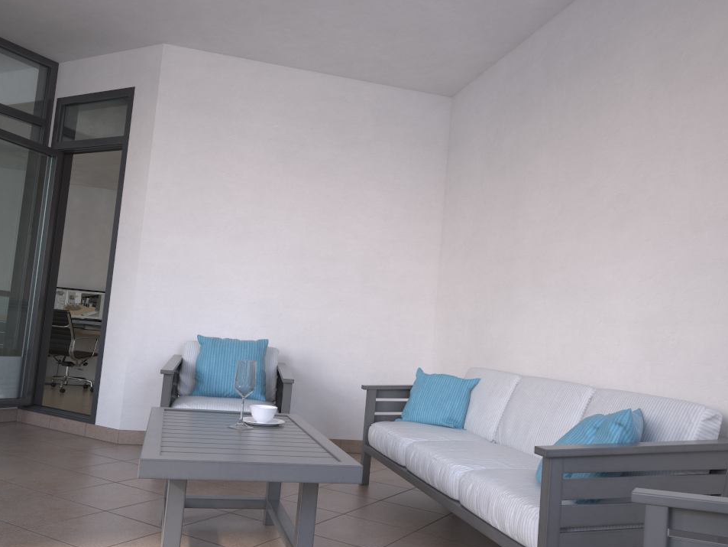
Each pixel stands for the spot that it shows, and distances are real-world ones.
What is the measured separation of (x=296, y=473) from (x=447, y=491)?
0.95m

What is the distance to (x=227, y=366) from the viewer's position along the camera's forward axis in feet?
14.7

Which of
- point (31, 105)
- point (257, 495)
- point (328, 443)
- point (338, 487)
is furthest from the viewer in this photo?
point (31, 105)

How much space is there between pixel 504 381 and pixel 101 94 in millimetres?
3751

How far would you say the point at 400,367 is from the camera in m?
5.32

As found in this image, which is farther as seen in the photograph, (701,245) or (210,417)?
(210,417)

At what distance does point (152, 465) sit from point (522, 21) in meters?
3.41

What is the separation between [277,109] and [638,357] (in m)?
3.29

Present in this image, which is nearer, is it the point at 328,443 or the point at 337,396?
the point at 328,443

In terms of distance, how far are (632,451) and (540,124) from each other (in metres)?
2.41

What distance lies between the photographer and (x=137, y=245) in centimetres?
486

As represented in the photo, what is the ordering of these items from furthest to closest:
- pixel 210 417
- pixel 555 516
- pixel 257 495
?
pixel 257 495 → pixel 210 417 → pixel 555 516

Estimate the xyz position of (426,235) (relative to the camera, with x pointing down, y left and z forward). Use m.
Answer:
(-0.31, -0.50, 5.45)

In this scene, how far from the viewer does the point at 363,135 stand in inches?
211

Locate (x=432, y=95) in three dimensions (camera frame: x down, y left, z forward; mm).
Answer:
(-1453, -561, 5535)

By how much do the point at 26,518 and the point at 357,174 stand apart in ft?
10.9

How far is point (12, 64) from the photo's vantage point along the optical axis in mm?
5245

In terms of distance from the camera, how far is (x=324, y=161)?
5.26 meters

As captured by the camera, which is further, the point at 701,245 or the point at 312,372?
the point at 312,372

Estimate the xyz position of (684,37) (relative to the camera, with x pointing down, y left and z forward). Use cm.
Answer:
(-103, -140, 296)

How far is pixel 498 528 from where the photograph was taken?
2427 mm

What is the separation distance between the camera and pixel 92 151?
5.33 metres

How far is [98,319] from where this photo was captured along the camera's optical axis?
359 inches
